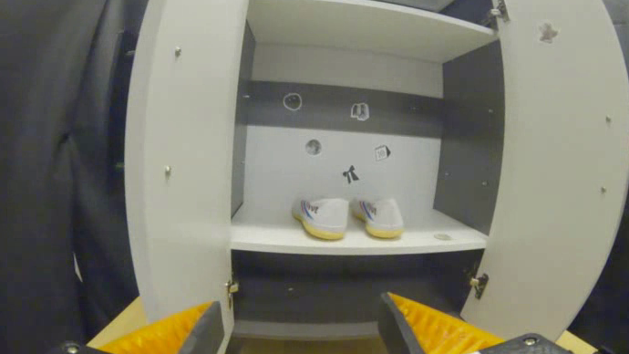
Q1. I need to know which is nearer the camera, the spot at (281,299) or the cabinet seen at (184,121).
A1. The cabinet seen at (184,121)

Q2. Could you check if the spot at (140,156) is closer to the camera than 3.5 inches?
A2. No

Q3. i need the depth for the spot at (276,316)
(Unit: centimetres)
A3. 62.3 centimetres

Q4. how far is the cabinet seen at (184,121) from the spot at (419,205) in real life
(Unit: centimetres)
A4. 67.5 centimetres

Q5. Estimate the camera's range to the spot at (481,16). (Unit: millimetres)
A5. 459 millimetres

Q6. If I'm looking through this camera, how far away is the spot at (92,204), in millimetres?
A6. 876 millimetres

